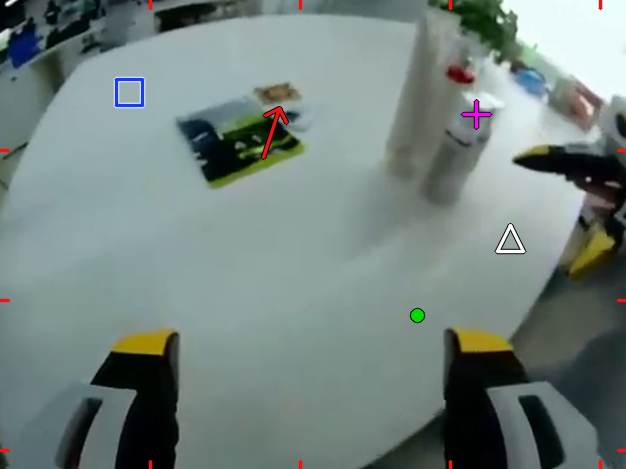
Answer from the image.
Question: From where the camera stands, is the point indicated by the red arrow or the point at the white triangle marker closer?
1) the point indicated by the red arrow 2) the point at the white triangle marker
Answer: 2

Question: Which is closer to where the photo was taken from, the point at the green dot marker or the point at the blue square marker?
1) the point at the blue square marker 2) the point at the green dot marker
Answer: 2

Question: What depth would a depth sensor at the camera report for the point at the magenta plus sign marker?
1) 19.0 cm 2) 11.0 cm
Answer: 1

